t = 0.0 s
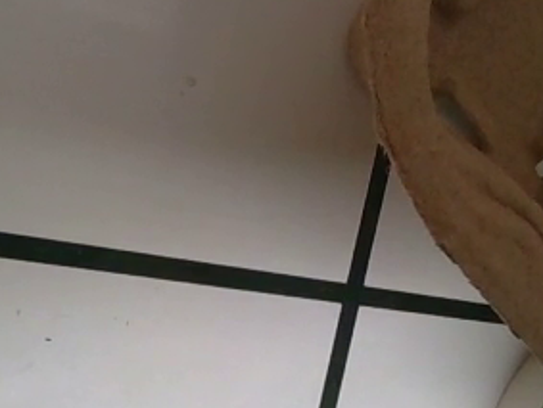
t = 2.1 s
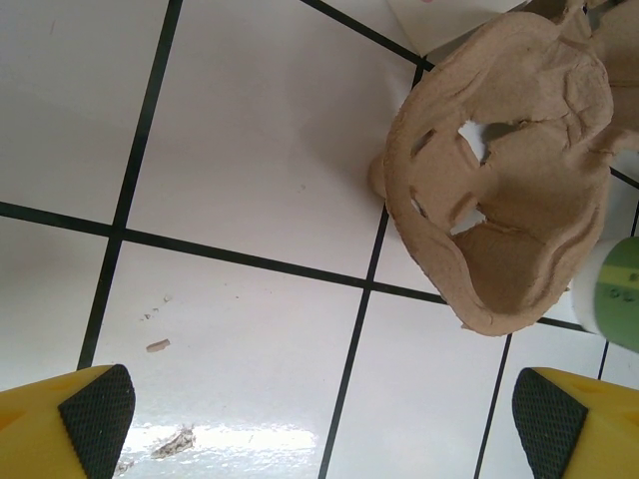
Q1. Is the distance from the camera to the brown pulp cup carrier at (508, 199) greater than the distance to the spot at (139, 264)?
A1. yep

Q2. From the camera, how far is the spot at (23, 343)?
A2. 117 mm

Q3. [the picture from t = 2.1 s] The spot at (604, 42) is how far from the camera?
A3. 215 mm

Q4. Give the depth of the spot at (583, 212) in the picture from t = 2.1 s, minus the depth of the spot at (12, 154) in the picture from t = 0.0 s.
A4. 50 mm

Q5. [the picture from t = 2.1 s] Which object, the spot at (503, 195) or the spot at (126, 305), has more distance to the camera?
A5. the spot at (503, 195)

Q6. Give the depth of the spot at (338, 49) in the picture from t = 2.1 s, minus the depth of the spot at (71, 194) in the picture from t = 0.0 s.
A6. 32 mm

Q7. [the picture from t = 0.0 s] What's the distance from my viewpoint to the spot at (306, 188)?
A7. 140 mm

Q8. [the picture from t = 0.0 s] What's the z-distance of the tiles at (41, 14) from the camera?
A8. 117 mm

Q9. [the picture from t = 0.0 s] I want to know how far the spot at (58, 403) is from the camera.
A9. 125 mm

